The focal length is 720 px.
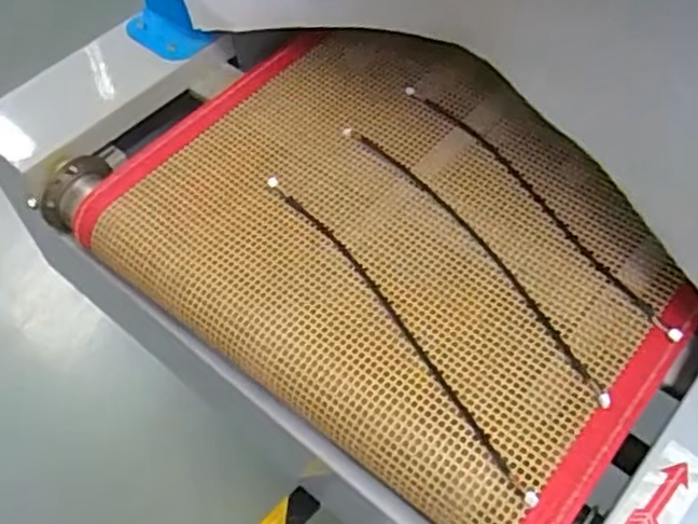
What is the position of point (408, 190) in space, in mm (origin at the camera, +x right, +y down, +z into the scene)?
(43, -52, 524)

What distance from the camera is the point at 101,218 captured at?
0.518m

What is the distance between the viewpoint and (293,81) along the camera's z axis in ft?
1.951

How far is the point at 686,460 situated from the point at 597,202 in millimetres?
199

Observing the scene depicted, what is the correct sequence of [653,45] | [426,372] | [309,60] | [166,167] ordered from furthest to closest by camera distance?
[309,60]
[166,167]
[426,372]
[653,45]

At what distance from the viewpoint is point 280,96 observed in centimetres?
58.3

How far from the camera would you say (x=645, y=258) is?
0.490 meters

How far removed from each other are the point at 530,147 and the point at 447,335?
0.608 ft

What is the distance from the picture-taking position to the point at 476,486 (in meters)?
0.397

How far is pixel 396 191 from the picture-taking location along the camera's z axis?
521 millimetres

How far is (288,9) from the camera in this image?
0.560 metres

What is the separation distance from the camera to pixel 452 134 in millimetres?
563

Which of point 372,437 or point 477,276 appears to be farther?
point 477,276

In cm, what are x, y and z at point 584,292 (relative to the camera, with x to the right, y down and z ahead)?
(15.4, 2.0, 47.4)

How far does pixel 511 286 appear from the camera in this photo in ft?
1.578

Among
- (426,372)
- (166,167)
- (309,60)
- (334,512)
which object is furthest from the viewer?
(334,512)

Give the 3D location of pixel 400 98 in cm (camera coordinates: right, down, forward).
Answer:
(4.1, -13.2, 58.5)

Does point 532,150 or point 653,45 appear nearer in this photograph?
point 653,45

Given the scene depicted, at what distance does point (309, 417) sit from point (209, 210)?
16.7cm

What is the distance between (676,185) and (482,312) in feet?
0.451

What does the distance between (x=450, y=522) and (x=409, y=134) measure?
289 mm

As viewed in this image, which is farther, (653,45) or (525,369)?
(525,369)

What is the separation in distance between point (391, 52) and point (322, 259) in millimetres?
188
